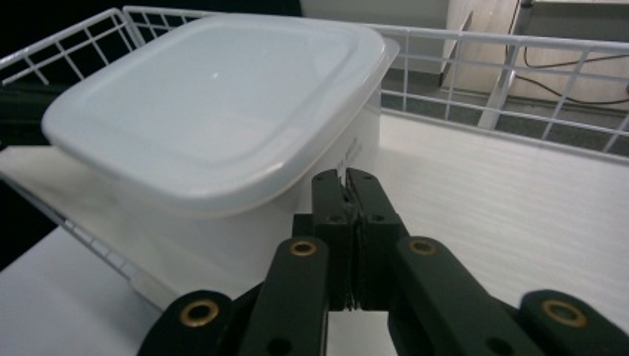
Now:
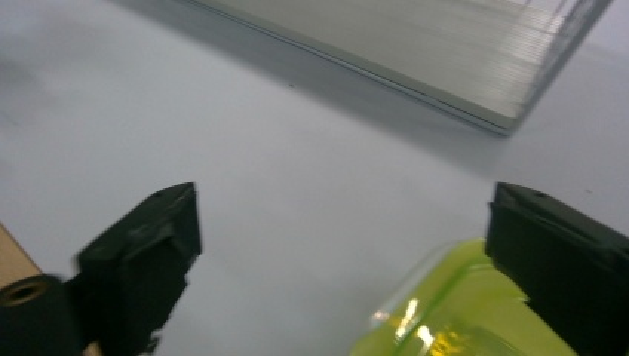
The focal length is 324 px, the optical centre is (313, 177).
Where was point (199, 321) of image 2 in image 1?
out of view
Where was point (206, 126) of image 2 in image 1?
out of view
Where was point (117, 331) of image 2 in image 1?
on the gripper
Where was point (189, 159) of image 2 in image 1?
out of view
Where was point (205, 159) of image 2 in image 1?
out of view
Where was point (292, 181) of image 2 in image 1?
out of view
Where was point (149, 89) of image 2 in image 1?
out of view
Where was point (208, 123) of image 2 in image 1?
out of view
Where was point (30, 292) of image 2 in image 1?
on the gripper
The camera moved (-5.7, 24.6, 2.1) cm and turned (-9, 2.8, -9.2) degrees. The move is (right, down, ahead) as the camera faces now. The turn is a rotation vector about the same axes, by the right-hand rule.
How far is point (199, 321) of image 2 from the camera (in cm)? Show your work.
Match in image 1: out of view, so can't triangulate
Estimated depth ≈ 16.0 cm
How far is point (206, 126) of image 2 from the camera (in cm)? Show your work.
Match in image 1: out of view, so can't triangulate
Estimated depth ≈ 23.3 cm
